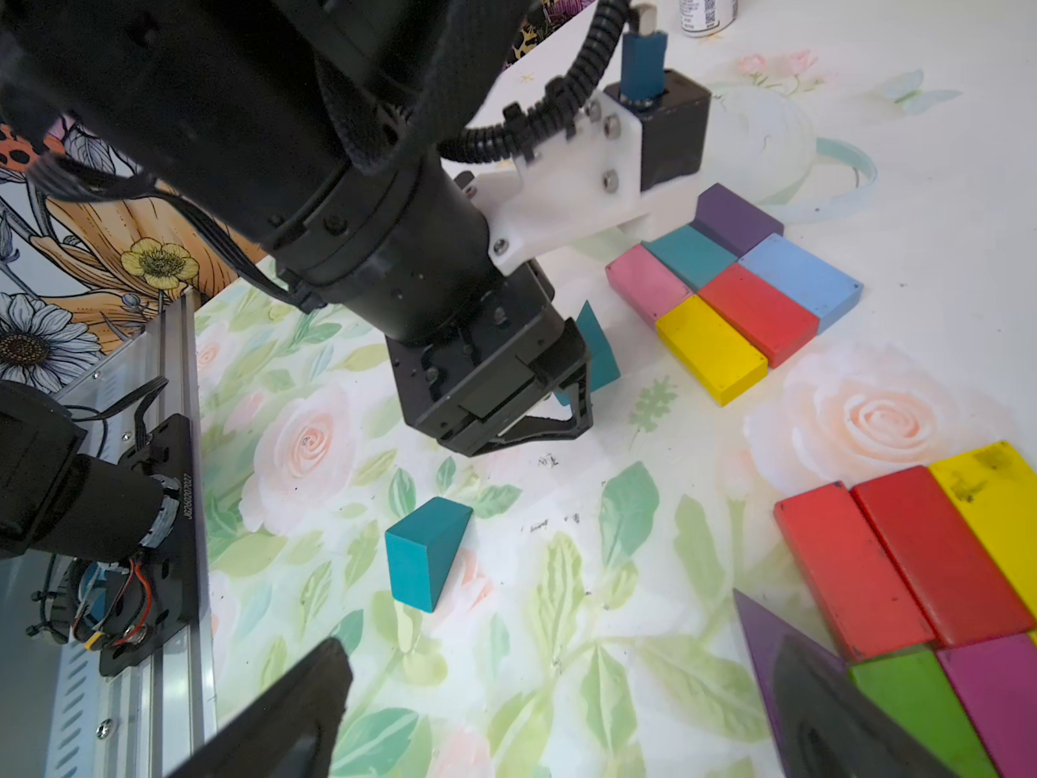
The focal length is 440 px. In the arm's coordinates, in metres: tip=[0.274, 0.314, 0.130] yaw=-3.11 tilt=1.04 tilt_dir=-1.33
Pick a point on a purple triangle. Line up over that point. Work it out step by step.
Purple triangle: pixel (766, 633)
Where the gripper would land: (651, 672)
Gap right in the image ≈ 0.047 m
Gap up in the image ≈ 0.011 m
Image right, in the arm's axes = (cos(yaw), sin(yaw)) = (cos(-3.11), sin(-3.11)) = (-1.000, -0.032)
Image up, in the arm's axes = (-sin(yaw), cos(yaw)) = (0.032, -1.000)
Move = gap right × image right + gap up × image up = 0.047 × (-1.000, -0.032) + 0.011 × (0.032, -1.000) = (-0.047, -0.013) m
New position = tip + move = (0.274, 0.314) + (-0.047, -0.013) = (0.227, 0.301) m
Length of the move = √((-0.047)² + (-0.013)²) = 0.049 m
Already lined up (within 0.02 m)? 0.049 ≥ 0.02, so no
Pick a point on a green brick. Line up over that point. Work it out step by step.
Green brick: pixel (904, 682)
Where the gripper would land: (651, 672)
Gap right in the image ≈ 0.090 m
Gap up in the image ≈ -0.003 m
Image right, in the arm's axes = (cos(yaw), sin(yaw)) = (cos(-3.11), sin(-3.11)) = (-1.000, -0.032)
Image up, in the arm's axes = (-sin(yaw), cos(yaw)) = (0.032, -1.000)
Move = gap right × image right + gap up × image up = 0.090 × (-1.000, -0.032) + (-0.003) × (0.032, -1.000) = (-0.090, 0.000) m
New position = tip + move = (0.274, 0.314) + (-0.090, 0.000) = (0.184, 0.314) m
Length of the move = √((-0.090)² + 0.000²) = 0.090 m
Already lined up (within 0.02 m)? 0.090 ≥ 0.02, so no
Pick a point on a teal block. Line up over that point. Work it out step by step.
Teal block: pixel (424, 539)
Where the gripper would land: (651, 672)
Gap right in the image ≈ -0.109 m
Gap up in the image ≈ 0.056 m
Image right, in the arm's axes = (cos(yaw), sin(yaw)) = (cos(-3.11), sin(-3.11)) = (-1.000, -0.032)
Image up, in the arm's axes = (-sin(yaw), cos(yaw)) = (0.032, -1.000)
Move = gap right × image right + gap up × image up = -0.109 × (-1.000, -0.032) + 0.056 × (0.032, -1.000) = (0.111, -0.053) m
New position = tip + move = (0.274, 0.314) + (0.111, -0.053) = (0.385, 0.261) m
Length of the move = √(0.111² + (-0.053)²) = 0.123 m
Already lined up (within 0.02 m)? 0.123 ≥ 0.02, so no
